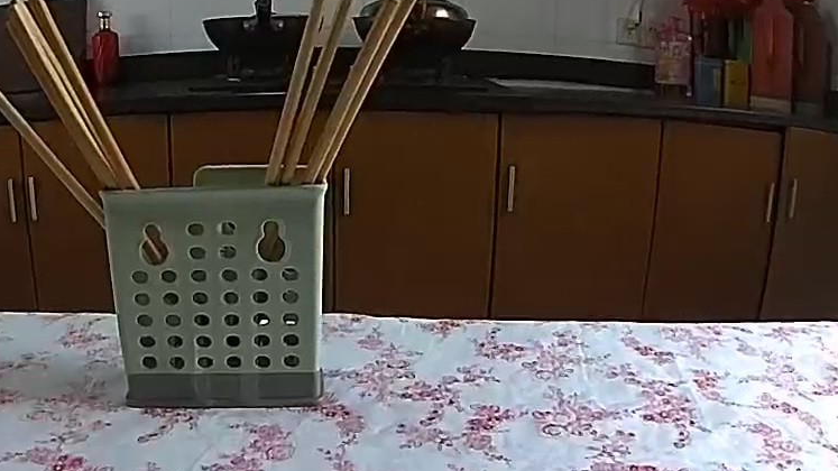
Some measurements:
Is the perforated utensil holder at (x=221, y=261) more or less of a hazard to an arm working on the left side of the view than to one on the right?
More
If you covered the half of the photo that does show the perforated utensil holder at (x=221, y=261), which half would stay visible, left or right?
Right
